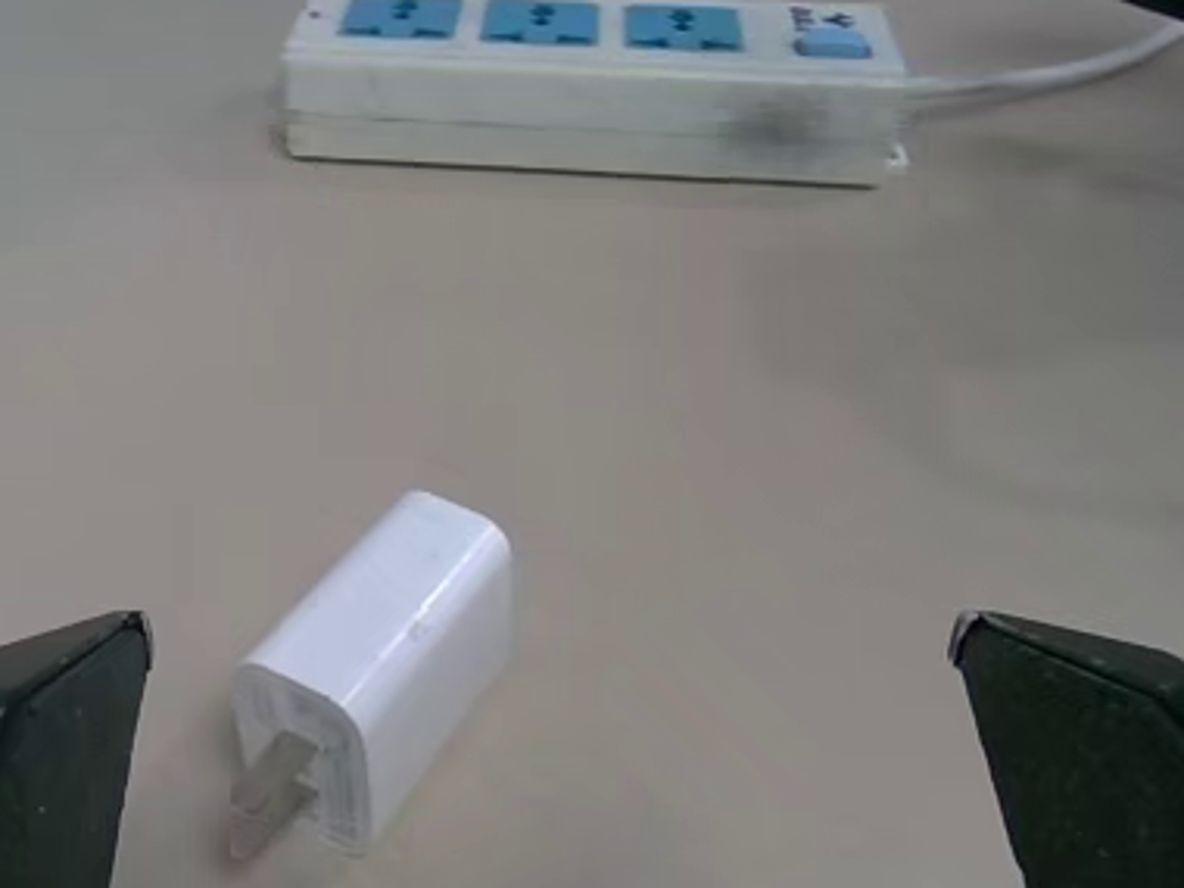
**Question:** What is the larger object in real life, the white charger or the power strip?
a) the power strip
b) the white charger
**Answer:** a) the power strip

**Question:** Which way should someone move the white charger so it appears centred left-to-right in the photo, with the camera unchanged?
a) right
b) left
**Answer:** a) right

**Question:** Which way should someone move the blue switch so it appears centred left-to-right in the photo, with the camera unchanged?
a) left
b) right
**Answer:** a) left

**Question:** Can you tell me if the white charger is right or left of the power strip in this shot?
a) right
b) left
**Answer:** b) left

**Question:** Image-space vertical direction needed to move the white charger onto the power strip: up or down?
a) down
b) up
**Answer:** b) up

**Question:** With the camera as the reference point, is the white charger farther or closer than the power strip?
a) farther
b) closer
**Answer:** b) closer

